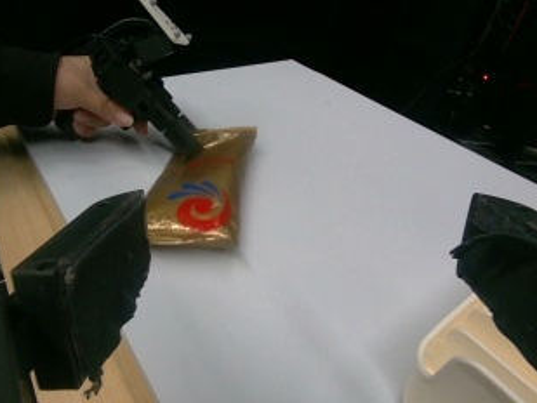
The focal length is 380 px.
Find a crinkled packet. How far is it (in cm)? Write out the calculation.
Location: (193, 198)
Endpoints: (154, 185), (239, 187)
Apparent size = √((239 − 154)² + (187 − 185)²) = 85 px
Physical size ≈ 7.8 cm
Depth = focal length × physical size / apparent size = 380 × 7.8 / 85 = 34.9 cm
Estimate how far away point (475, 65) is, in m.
1.787
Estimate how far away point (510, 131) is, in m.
1.959
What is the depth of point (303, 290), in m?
0.298
